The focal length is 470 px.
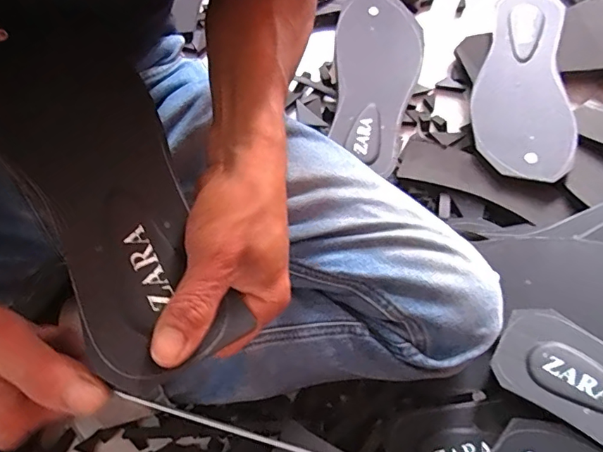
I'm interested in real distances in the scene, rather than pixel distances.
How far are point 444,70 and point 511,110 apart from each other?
12.2cm

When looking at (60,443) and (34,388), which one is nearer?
(34,388)

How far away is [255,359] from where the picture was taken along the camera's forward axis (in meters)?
0.379

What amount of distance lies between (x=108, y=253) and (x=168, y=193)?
0.046 meters

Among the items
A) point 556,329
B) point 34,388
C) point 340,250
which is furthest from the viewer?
point 556,329

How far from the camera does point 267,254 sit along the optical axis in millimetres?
238

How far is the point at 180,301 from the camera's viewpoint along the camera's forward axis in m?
0.221

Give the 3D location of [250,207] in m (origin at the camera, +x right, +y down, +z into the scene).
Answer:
(-0.027, -0.010, 0.238)

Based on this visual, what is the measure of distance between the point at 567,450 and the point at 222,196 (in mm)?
317

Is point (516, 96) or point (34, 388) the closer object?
point (34, 388)

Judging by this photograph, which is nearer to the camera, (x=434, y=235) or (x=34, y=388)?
(x=34, y=388)

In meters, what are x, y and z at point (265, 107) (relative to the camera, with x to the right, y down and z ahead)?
(-0.022, -0.068, 0.267)

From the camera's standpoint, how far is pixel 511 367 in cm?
39.8

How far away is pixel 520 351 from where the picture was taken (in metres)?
0.403

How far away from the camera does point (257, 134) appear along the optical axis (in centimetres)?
25.7

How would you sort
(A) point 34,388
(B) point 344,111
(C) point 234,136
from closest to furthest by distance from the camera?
(A) point 34,388
(C) point 234,136
(B) point 344,111

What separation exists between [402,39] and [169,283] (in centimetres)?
45.8

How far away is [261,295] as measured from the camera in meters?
0.246

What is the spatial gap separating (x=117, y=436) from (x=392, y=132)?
0.419 m

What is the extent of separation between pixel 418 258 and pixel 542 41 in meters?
0.371

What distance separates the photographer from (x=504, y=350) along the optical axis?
1.325ft

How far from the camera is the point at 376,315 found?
360mm

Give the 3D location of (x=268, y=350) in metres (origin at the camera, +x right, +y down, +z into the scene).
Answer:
(-0.028, 0.097, 0.374)
